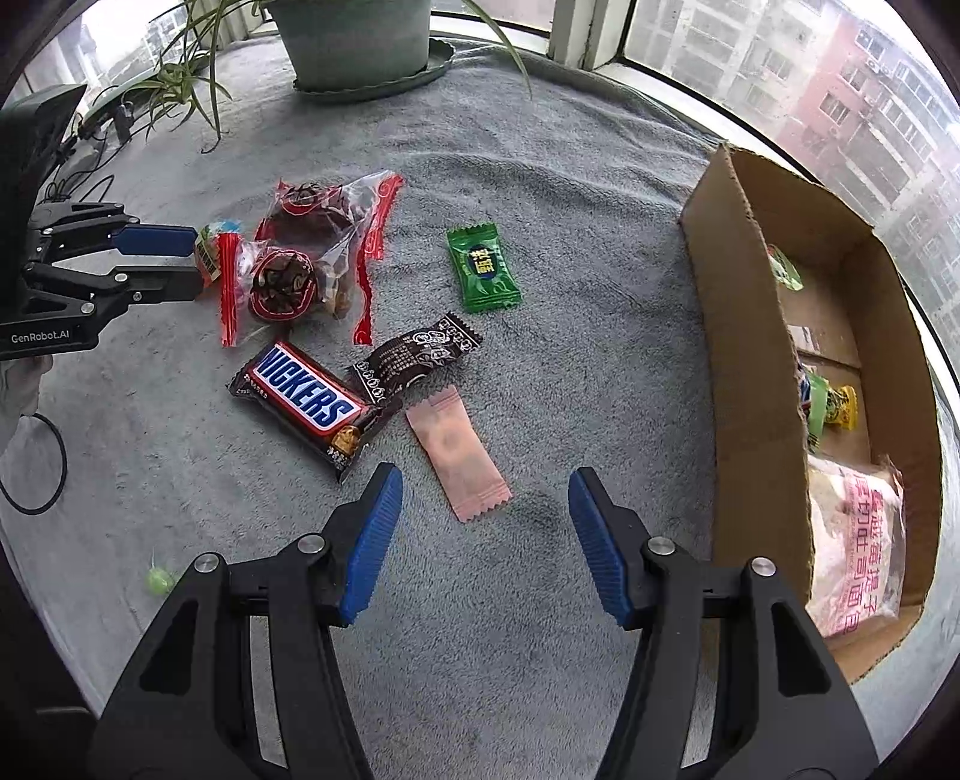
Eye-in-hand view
A curtain is raised over the photo from its bottom edge. Which of the pale pink sachet at x=458, y=452 or the green wrapped sweet at x=481, y=270 gets covered first?
the pale pink sachet
Suppose you stand behind the camera facing the same way. Which shoulder, left or right, is the brown cardboard box at x=744, y=335 closer to?
right
